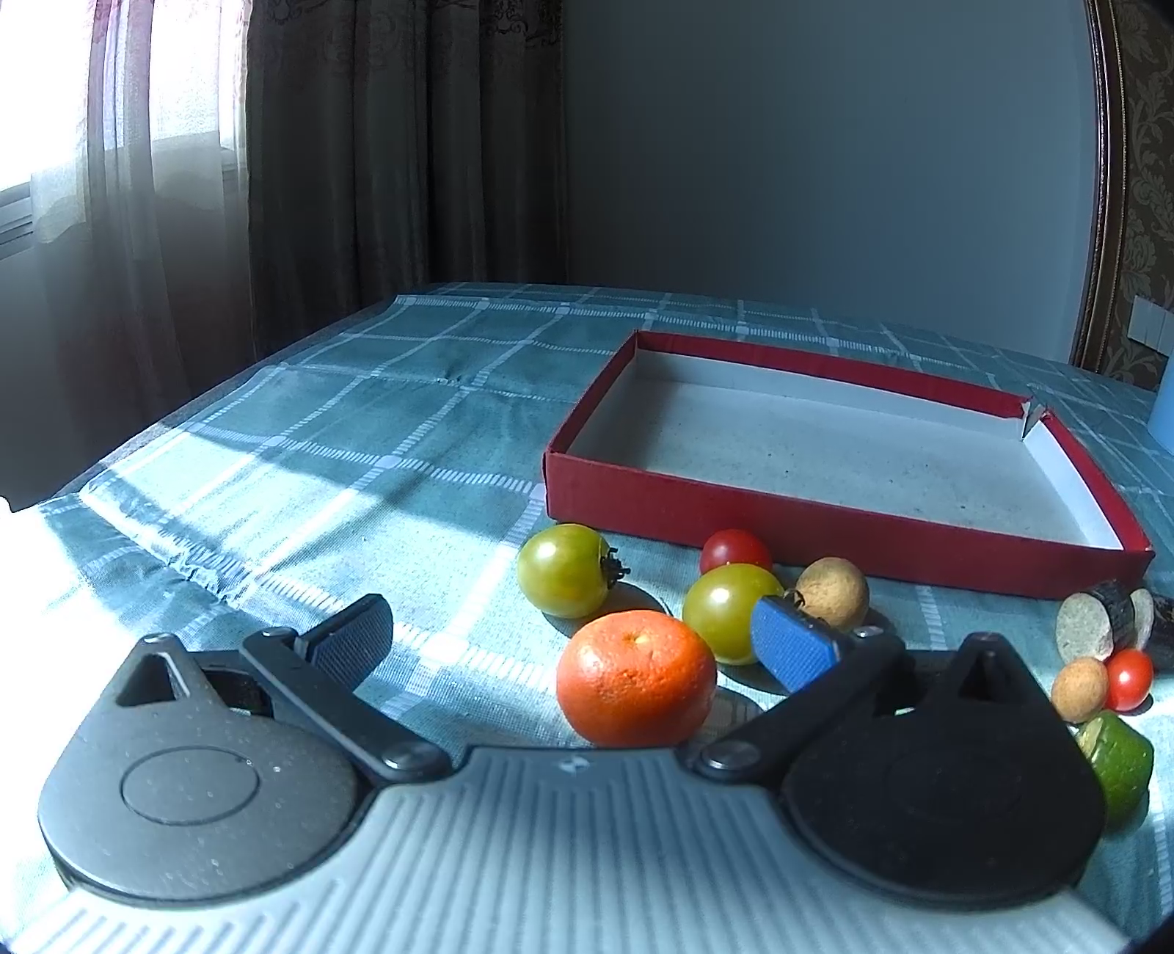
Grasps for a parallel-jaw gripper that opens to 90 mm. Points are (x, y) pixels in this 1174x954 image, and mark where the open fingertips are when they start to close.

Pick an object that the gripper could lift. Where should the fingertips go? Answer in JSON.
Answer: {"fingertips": [[497, 579], [646, 605]]}

